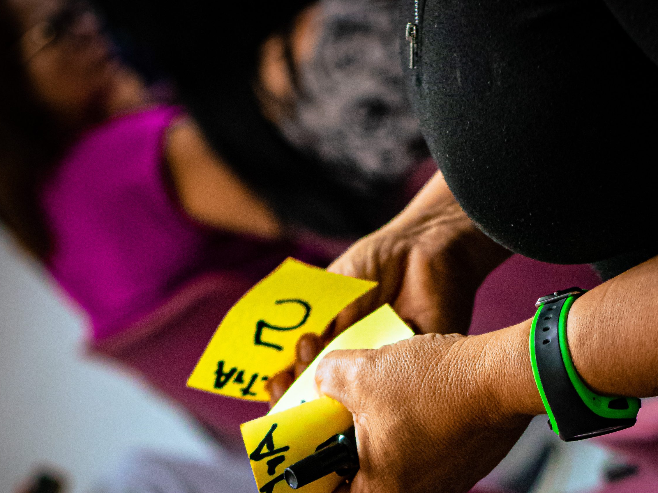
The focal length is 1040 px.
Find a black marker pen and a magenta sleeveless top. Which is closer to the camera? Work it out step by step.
Black marker pen: pixel (326, 461), depth: about 54.6 cm
Magenta sleeveless top: pixel (140, 226), depth: about 115.4 cm
Depths: 54.6 < 115.4
Closer: black marker pen
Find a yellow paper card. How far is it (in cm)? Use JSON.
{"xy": [308, 428], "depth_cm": 54.9}
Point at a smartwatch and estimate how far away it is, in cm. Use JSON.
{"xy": [566, 379], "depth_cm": 49.2}
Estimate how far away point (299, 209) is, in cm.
82.8
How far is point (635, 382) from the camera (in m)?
0.481
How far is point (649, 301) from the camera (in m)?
0.468
